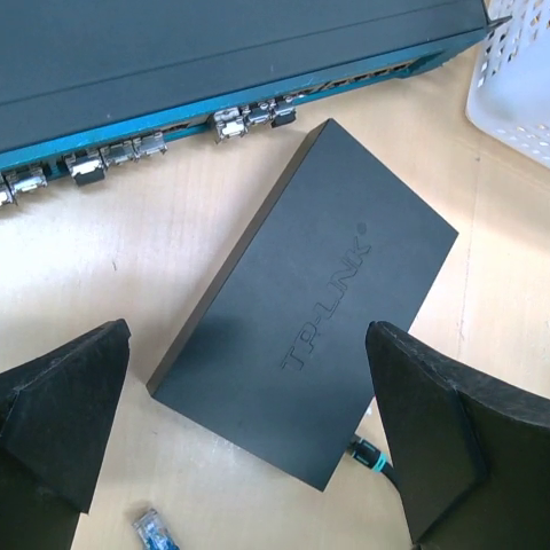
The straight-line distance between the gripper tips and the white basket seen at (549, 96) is 19cm.
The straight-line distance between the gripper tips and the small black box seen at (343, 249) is 9cm.
